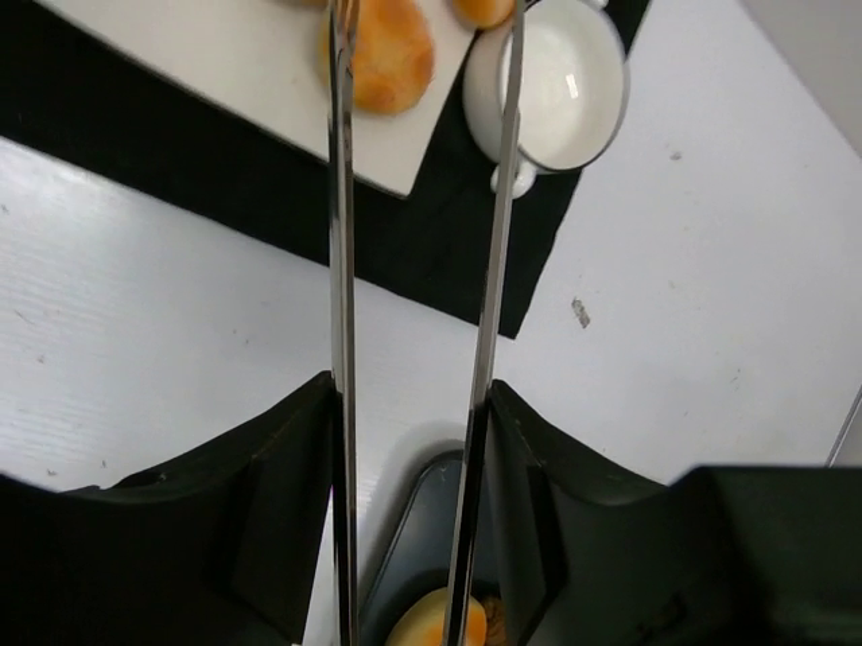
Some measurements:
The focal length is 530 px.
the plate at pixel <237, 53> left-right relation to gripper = left
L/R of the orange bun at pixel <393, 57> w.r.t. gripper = left
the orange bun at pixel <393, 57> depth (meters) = 0.279
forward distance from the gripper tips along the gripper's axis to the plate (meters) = 0.208
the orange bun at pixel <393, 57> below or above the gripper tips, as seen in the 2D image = above
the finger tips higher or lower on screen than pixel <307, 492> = higher
